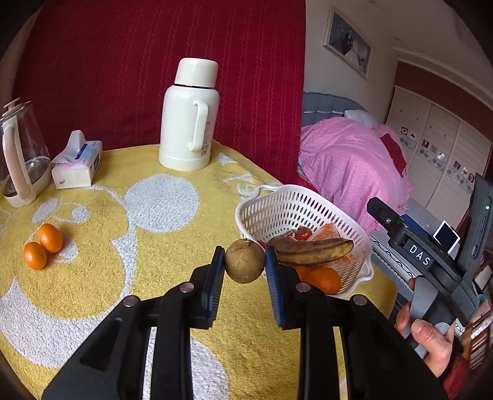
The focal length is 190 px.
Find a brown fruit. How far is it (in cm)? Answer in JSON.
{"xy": [244, 261], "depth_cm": 10.7}
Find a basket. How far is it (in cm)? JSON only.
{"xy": [277, 203], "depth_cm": 28.8}
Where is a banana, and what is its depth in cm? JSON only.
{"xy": [311, 251], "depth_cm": 20.4}
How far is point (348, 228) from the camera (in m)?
0.261
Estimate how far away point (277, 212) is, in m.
0.296
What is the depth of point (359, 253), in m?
0.225
